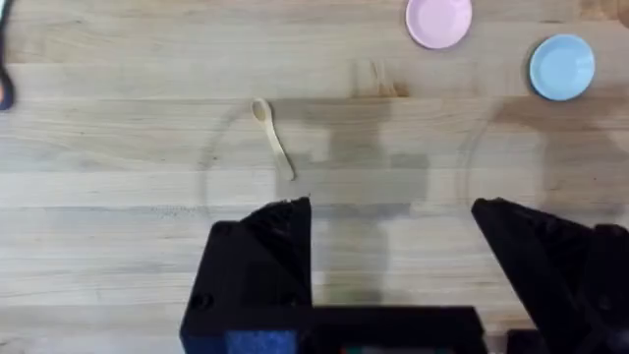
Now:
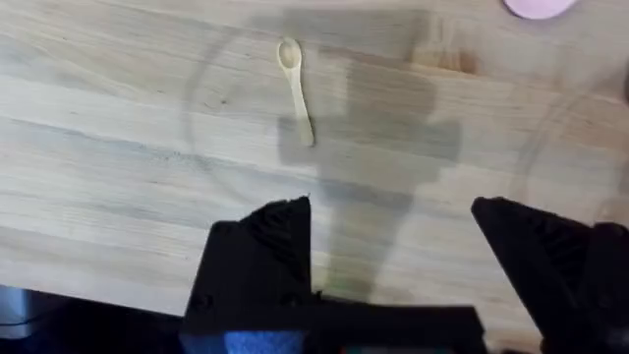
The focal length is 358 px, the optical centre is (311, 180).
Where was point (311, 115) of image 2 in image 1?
[287, 154]
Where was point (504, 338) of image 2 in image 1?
[502, 319]
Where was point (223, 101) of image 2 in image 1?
[214, 158]
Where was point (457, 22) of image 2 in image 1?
[384, 61]
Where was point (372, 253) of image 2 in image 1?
[365, 262]
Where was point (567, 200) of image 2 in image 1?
[515, 181]
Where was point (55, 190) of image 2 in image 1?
[82, 262]
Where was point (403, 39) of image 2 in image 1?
[347, 82]
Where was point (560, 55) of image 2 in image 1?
[470, 70]
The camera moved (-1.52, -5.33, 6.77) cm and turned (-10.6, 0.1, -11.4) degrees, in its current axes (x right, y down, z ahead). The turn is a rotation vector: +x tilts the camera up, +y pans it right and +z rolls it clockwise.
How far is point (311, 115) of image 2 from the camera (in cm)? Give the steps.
Same point in image 1: (287, 154)
Lens distortion: small
Corrected for the turn = (287, 154) rotated by (10.6, -0.1, 11.4) degrees = (298, 82)
Disparity in y = 82 − 115 = -33 px
Pixels from centre = 82 − 180 = -98 px
Depth = (focal length × move down − pixels from centre × move ahead) / disparity = (358 × (-5.33) − (-98) × 6.77) / (-33) = (-1908.14 − (-663.46)) / (-33) = -1244.68 / (-33) = 37.7 cm
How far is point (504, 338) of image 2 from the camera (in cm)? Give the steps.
Same point in image 1: (502, 319)
Lens distortion: small
Corrected for the turn = (502, 319) rotated by (10.6, -0.1, 11.4) degrees = (467, 280)
Disparity in y = 280 − 338 = -58 px
Pixels from centre = 280 − 180 = 100 px
Depth = (focal length × move down − pixels from centre × move ahead) / disparity = (358 × (-5.33) − 100 × 6.77) / (-58) = (-1908.14 − 677) / (-58) = -2585.14 / (-58) = 44.6 cm
